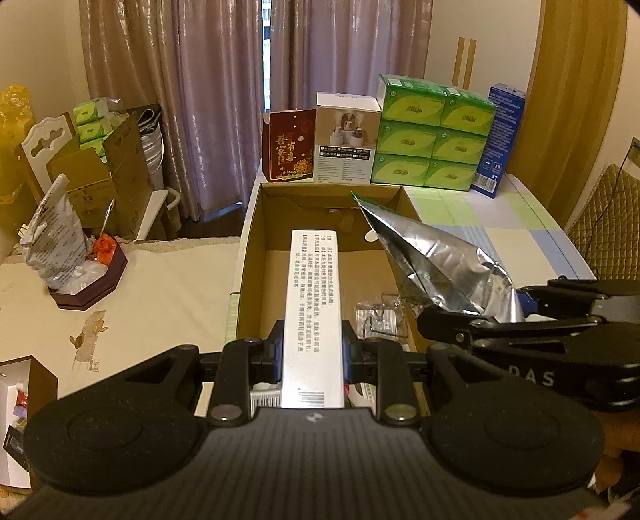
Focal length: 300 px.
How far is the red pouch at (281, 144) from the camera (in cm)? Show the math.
Actual span ≈ 10.8 cm
Endpoints: (262, 144), (313, 145)
Span in pixels = √((313 - 262)² + (145 - 144)²) = 51 px
Depth = focal length · actual span / span in pixels = 300 · 10.8 / 51 = 63.5 cm
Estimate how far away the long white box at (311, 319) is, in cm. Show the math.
Actual span ≈ 2.5 cm
Endpoints: (285, 319), (341, 319)
Span in pixels = 341 - 285 = 56 px
Depth = focal length · actual span / span in pixels = 300 · 2.5 / 56 = 13.4 cm
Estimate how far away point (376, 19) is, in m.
1.085
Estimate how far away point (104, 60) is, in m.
1.070
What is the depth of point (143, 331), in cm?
65.7
